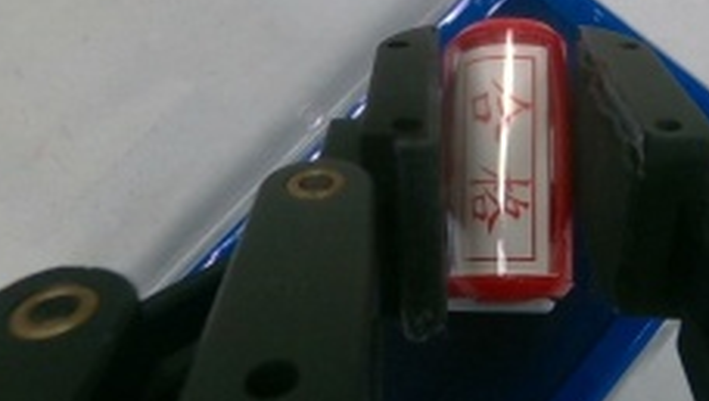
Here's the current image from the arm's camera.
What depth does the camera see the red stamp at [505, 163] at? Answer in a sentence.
The distance between the lens and the red stamp at [505, 163] is 10.2 centimetres.
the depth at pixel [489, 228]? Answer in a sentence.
Looking through the camera, pixel [489, 228] is about 10.1 centimetres away.
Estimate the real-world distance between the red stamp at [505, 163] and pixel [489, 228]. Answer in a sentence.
The red stamp at [505, 163] and pixel [489, 228] sit about 1.0 centimetres from each other.
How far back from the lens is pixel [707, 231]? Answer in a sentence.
From where the picture was taken, pixel [707, 231] is about 7.5 centimetres away.
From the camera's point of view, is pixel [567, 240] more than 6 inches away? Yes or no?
no
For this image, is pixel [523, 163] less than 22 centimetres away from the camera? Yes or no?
yes
